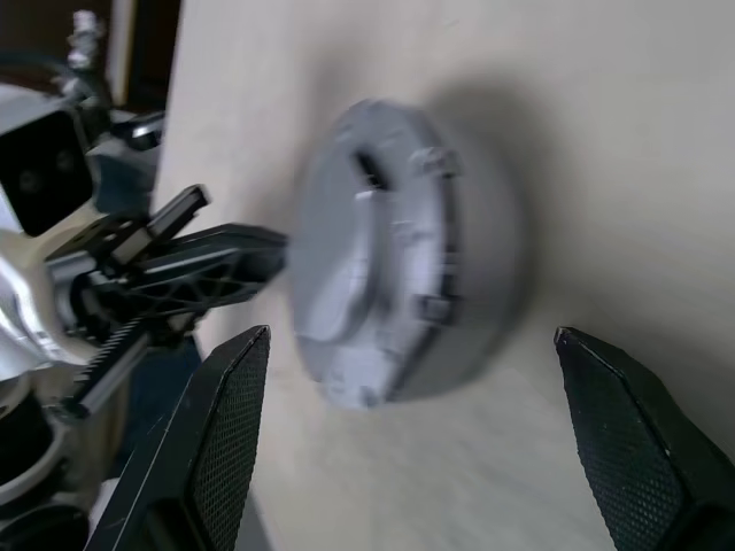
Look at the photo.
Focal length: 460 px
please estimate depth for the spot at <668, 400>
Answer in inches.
I'd say 2.8 in.
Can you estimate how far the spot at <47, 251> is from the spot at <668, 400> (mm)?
About 203 mm.
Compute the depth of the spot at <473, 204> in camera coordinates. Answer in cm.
About 9.7 cm.
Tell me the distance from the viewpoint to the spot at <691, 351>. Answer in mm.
About 85 mm.
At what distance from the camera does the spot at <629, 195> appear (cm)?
I'd say 9.2 cm.
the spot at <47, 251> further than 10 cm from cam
Yep.
